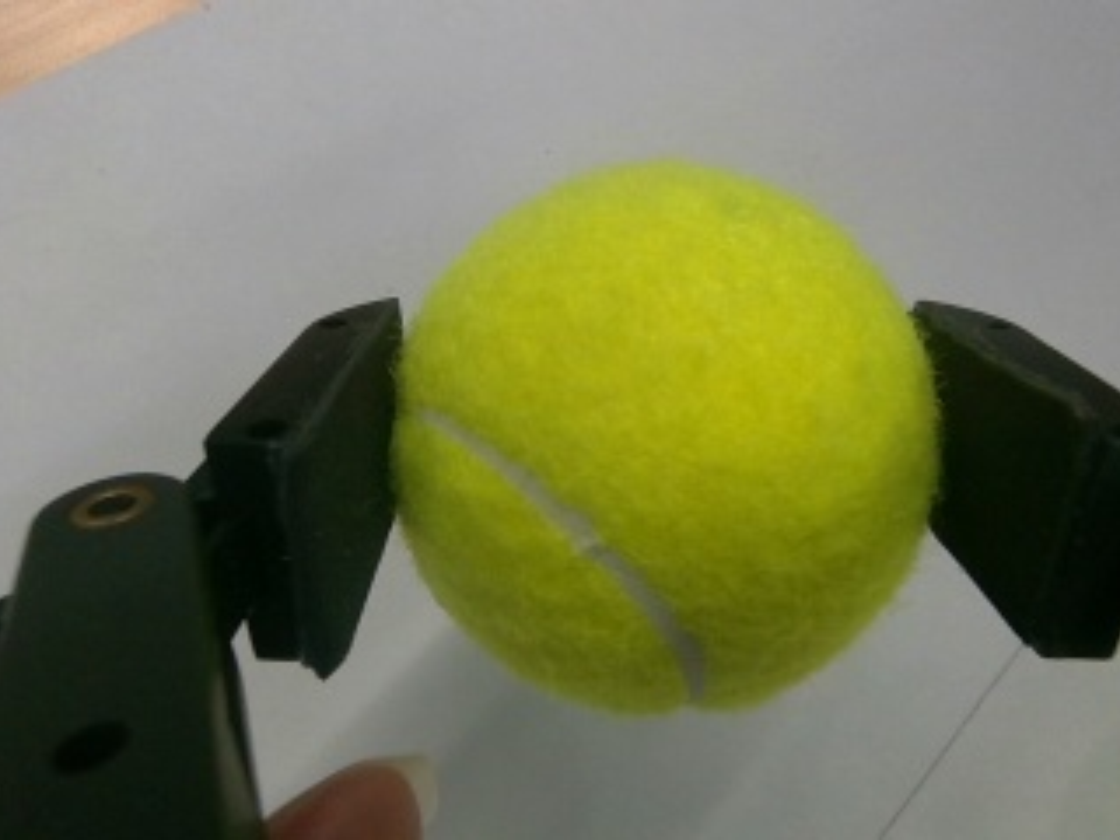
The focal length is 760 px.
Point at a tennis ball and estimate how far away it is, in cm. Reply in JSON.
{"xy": [663, 425], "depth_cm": 7.9}
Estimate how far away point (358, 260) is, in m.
0.208
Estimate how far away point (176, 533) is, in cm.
7.0
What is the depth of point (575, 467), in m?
0.081
